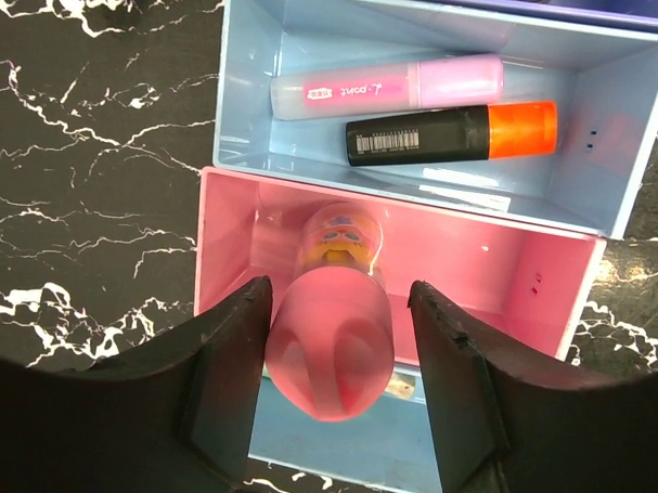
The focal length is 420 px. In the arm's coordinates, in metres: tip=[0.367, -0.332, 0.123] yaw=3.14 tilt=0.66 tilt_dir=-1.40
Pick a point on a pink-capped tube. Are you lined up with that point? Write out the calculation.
Pink-capped tube: at (331, 352)
Where the gripper would land, going straight down: (343, 291)
Gap right in the image ≈ 0.001 m
Gap up in the image ≈ -0.008 m
Image right, in the arm's axes = (cos(yaw), sin(yaw)) = (cos(3.14), sin(3.14)) = (-1.000, 0.002)
Image up, in the arm's axes = (-sin(yaw), cos(yaw)) = (-0.002, -1.000)
Move = gap right · image right + gap up · image up = 0.001 · (-1.000, 0.002) + (-0.008) · (-0.002, -1.000) = (-0.001, 0.008) m
New position = tip + move = (0.367, -0.332) + (-0.001, 0.008) = (0.366, -0.324) m
Distance to move = √((-0.001)² + 0.008²) = 0.008 m
Lined up (within 0.02 m)? 0.008 < 0.02, so yes
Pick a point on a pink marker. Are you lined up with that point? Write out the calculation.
Pink marker: at (390, 87)
Where the gripper would land, going straight down: (343, 291)
Gap right in the image ≈ 0.012 m
Gap up in the image ≈ 0.079 m
Image right, in the arm's axes = (cos(yaw), sin(yaw)) = (cos(3.14), sin(3.14)) = (-1.000, 0.002)
Image up, in the arm's axes = (-sin(yaw), cos(yaw)) = (-0.002, -1.000)
Move = gap right · image right + gap up · image up = 0.012 · (-1.000, 0.002) + 0.079 · (-0.002, -1.000) = (-0.012, -0.079) m
New position = tip + move = (0.367, -0.332) + (-0.012, -0.079) = (0.355, -0.411) m
Distance to move = √((-0.012)² + (-0.079)²) = 0.080 m
Lined up (within 0.02 m)? 0.080 ≥ 0.02, so no
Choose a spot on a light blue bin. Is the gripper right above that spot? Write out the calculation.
Light blue bin: at (623, 134)
Where the gripper would land, going straight down: (343, 291)
Gap right in the image ≈ 0.105 m
Gap up in the image ≈ 0.056 m
Image right, in the arm's axes = (cos(yaw), sin(yaw)) = (cos(3.14), sin(3.14)) = (-1.000, 0.002)
Image up, in the arm's axes = (-sin(yaw), cos(yaw)) = (-0.002, -1.000)
Move = gap right · image right + gap up · image up = 0.105 · (-1.000, 0.002) + 0.056 · (-0.002, -1.000) = (-0.105, -0.056) m
New position = tip + move = (0.367, -0.332) + (-0.105, -0.056) = (0.262, -0.388) m
Distance to move = √((-0.105)² + (-0.056)²) = 0.119 m
Lined up (within 0.02 m)? 0.119 ≥ 0.02, so no
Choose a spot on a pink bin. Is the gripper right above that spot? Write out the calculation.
Pink bin: at (520, 287)
Where the gripper would land, going straight down: (343, 291)
Gap right in the image ≈ 0.086 m
Gap up in the image ≈ -0.025 m
Image right, in the arm's axes = (cos(yaw), sin(yaw)) = (cos(3.14), sin(3.14)) = (-1.000, 0.002)
Image up, in the arm's axes = (-sin(yaw), cos(yaw)) = (-0.002, -1.000)
Move = gap right · image right + gap up · image up = 0.086 · (-1.000, 0.002) + (-0.025) · (-0.002, -1.000) = (-0.086, 0.025) m
New position = tip + move = (0.367, -0.332) + (-0.086, 0.025) = (0.281, -0.307) m
Distance to move = √((-0.086)² + 0.025²) = 0.090 m
Lined up (within 0.02 m)? 0.090 ≥ 0.02, so no
